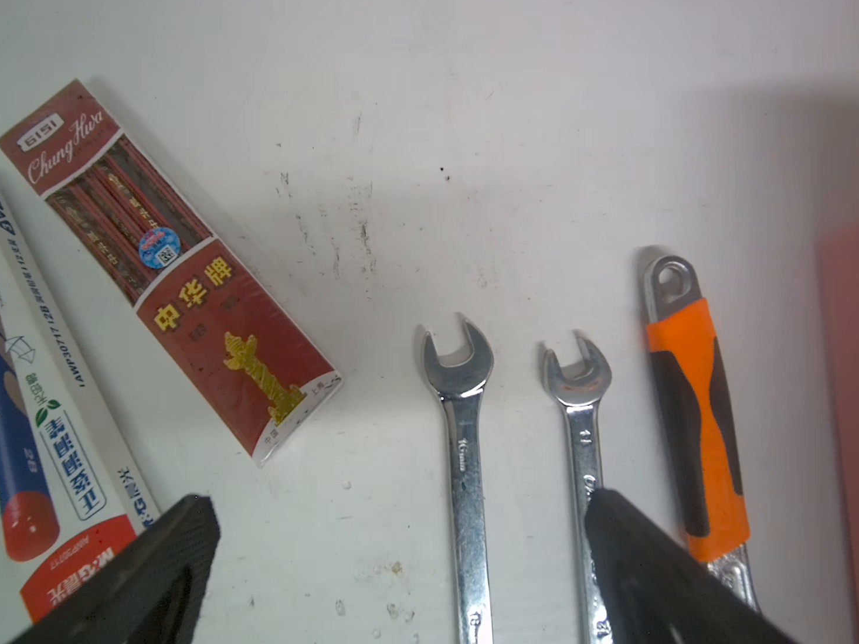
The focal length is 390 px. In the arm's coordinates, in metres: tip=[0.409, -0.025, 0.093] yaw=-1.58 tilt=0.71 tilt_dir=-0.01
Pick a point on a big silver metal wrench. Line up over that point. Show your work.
Big silver metal wrench: pixel (459, 381)
Where the gripper would land: (403, 454)
Offset right in the image ≈ 0.026 m
Offset up in the image ≈ 0.030 m
Image right, in the arm's axes = (cos(yaw), sin(yaw)) = (cos(-1.58), sin(-1.58)) = (-0.009, -1.000)
Image up, in the arm's axes = (-sin(yaw), cos(yaw)) = (1.000, -0.009)
Move = offset right × image right + offset up × image up = 0.026 × (-0.009, -1.000) + 0.030 × (1.000, -0.009) = (0.030, -0.026) m
Goal = tip + move = (0.409, -0.025) + (0.030, -0.026) = (0.439, -0.051) m
Length of the move = √(0.030² + (-0.026)²) = 0.040 m
Already lined up (within 0.02 m)? 0.040 ≥ 0.02, so no
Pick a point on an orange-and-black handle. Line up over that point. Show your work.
Orange-and-black handle: pixel (689, 376)
Where the gripper would land: (403, 454)
Offset right in the image ≈ 0.125 m
Offset up in the image ≈ 0.032 m
Image right, in the arm's axes = (cos(yaw), sin(yaw)) = (cos(-1.58), sin(-1.58)) = (-0.009, -1.000)
Image up, in the arm's axes = (-sin(yaw), cos(yaw)) = (1.000, -0.009)
Move = offset right × image right + offset up × image up = 0.125 × (-0.009, -1.000) + 0.032 × (1.000, -0.009) = (0.031, -0.125) m
Goal = tip + move = (0.409, -0.025) + (0.031, -0.125) = (0.440, -0.150) m
Length of the move = √(0.031² + (-0.125)²) = 0.129 m
Already lined up (within 0.02 m)? 0.129 ≥ 0.02, so no
